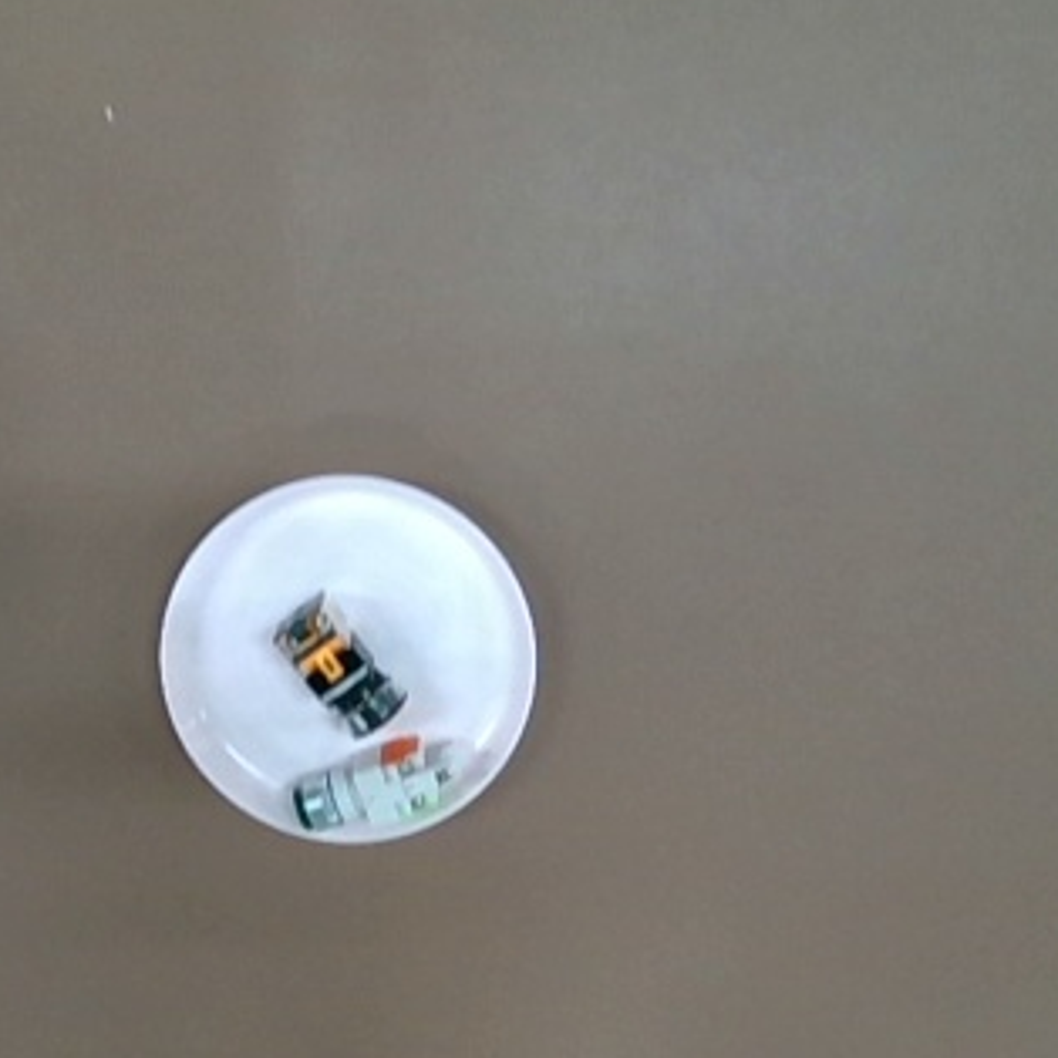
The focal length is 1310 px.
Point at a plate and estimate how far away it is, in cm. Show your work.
Location: (426, 591)
Edges: (160, 660), (534, 660)
Size in the image = 534 − 160 = 374 px
Real size ≈ 18.3 cm
Distance = focal length × real size / size in the image = 1310 × 18.3 / 374 = 64.1 cm
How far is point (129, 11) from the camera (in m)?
0.594
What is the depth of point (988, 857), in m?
0.668
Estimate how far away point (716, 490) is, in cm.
63.2
